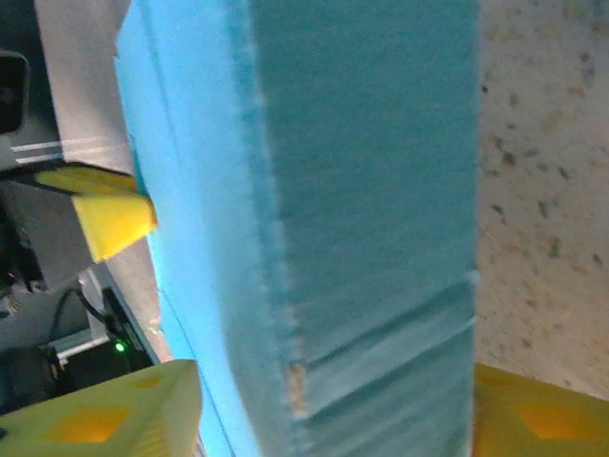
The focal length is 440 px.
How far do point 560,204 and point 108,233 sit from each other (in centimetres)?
19.4

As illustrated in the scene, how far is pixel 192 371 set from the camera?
0.288 feet

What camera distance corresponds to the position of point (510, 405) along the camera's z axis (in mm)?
69

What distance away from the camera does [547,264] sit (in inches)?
3.60

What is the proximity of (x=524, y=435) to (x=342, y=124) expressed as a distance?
1.97 inches

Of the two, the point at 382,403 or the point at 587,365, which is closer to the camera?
the point at 382,403

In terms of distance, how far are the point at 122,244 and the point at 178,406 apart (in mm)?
156

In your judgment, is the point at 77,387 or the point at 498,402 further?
the point at 77,387

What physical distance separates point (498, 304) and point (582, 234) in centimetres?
2.7

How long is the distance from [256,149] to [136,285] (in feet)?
1.31

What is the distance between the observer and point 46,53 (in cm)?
50.4

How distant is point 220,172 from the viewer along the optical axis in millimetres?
69

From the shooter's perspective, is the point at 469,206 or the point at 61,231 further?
the point at 61,231

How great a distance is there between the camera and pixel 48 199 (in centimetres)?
20.5

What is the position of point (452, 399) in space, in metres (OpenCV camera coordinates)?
(0.024, 0.027, 0.069)

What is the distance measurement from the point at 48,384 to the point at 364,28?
47.5 cm

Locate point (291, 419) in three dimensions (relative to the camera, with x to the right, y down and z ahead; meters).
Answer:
(-0.002, 0.027, 0.061)

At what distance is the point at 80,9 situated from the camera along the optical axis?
334 millimetres

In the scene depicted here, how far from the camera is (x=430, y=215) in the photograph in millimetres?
60

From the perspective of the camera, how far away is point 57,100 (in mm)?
521

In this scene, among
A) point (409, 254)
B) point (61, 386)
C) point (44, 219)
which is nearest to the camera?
point (409, 254)

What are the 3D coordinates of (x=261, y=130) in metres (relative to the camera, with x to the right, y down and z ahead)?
(-0.005, -0.011, 0.049)

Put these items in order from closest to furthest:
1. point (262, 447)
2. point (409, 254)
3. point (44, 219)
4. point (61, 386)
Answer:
point (409, 254) < point (262, 447) < point (44, 219) < point (61, 386)
